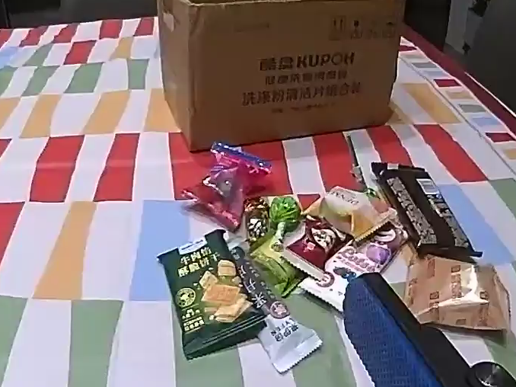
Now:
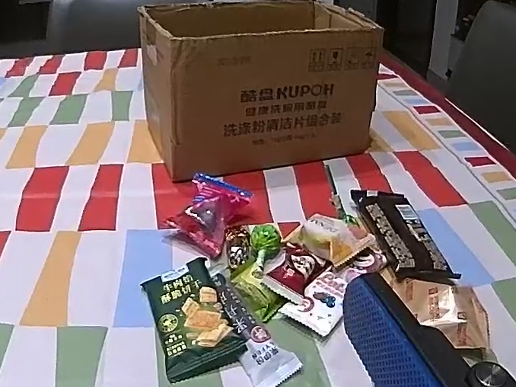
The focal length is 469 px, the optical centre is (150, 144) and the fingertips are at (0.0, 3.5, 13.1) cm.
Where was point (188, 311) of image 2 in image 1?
[206, 284]
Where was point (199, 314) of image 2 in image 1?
[217, 288]
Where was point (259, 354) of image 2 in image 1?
[279, 331]
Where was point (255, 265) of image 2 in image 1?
[274, 238]
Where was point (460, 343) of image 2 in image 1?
[480, 323]
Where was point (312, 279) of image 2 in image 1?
[332, 253]
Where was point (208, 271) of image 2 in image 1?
[226, 244]
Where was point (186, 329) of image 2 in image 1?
[204, 304]
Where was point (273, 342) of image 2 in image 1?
[293, 318]
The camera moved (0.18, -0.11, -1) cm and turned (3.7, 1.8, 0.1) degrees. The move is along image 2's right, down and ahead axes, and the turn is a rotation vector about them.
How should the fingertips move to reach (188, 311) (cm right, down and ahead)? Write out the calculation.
Match in image 1: (206, 284)
Lens distortion: small
Without the rotation = (206, 284) rotated by (-3.7, -1.8, -0.1) degrees = (192, 317)
Parallax in y = 317 - 311 = 6 px, too small to triangulate
Depth: about 30.0 cm
Right of the camera: about 2.6 cm
Down from the camera: about 11.2 cm
Offset = (right, down, depth) - fingertips = (2.6, 11.2, 30.0) - (0.0, 3.5, 13.1) = (2.6, 7.7, 16.9) cm
Between the fingers? no
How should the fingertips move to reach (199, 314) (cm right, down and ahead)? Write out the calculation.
Match in image 1: (217, 288)
Lens distortion: small
Without the rotation = (217, 288) rotated by (-3.7, -1.8, -0.1) degrees = (204, 321)
Parallax in y = 321 - 314 = 7 px, too small to triangulate
Depth: about 29.5 cm
Right of the camera: about 3.2 cm
Down from the camera: about 11.2 cm
Offset = (right, down, depth) - fingertips = (3.2, 11.2, 29.5) - (0.0, 3.5, 13.1) = (3.2, 7.7, 16.4) cm
Between the fingers? no
